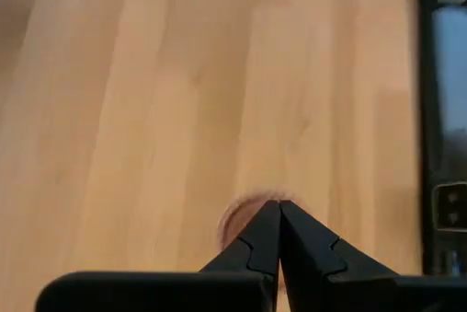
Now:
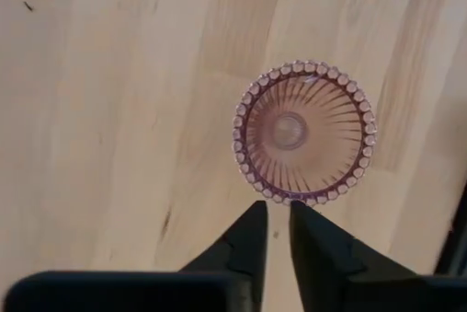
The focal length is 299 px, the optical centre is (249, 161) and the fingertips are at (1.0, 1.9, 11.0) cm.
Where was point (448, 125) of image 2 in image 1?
[389, 212]
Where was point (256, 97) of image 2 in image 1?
[231, 215]
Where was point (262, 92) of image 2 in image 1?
[235, 213]
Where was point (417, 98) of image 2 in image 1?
[358, 197]
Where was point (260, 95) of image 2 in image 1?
[234, 215]
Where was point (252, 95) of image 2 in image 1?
[229, 214]
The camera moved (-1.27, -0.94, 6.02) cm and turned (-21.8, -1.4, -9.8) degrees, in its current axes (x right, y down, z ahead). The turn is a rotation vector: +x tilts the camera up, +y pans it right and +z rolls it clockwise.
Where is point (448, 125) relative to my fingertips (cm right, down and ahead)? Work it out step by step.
Same point in image 1: (389, 212)
Lens distortion: small
With the camera's turn undone = (389, 212) rotated by (21.8, 1.4, 9.8) degrees = (396, 121)
Parallax in x = 396 - 448 = -52 px
Pixels from centre = 396 - 249 = 147 px
Depth = (focal length · move right - pixels from centre · move ahead) / parallax = (299 · (-1.27) - 147 · 6.02) / (-52) = (-379.73 - 884.94) / (-52) = -1264.67 / (-52) = 24.3 cm
Right of the camera ≈ 16.4 cm
Down from the camera ≈ -2.9 cm
Offset = (right, down, depth) - fingertips = (16.4, -2.9, 24.3) - (1.0, 1.9, 11.0) = (15.4, -4.8, 13.3) cm
Would closing now pinch that exact spot? no
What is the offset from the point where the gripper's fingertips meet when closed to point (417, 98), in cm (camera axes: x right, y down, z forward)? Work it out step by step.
Same point in image 1: (358, 197)
Lens distortion: small
With the camera's turn undone = (358, 197) rotated by (21.8, 1.4, 9.8) degrees = (370, 101)
Parallax in x = 370 - 417 = -47 px
Pixels from centre = 370 - 249 = 121 px
Depth = (focal length · move right - pixels from centre · move ahead) / parallax = (299 · (-1.27) - 121 · 6.02) / (-47) = (-379.73 - 728.42) / (-47) = -1108.15 / (-47) = 23.6 cm
Right of the camera ≈ 13.5 cm
Down from the camera ≈ -5.1 cm
Offset = (right, down, depth) - fingertips = (13.5, -5.1, 23.6) - (1.0, 1.9, 11.0) = (12.5, -7.0, 12.6) cm
Would closing now pinch that exact spot? no
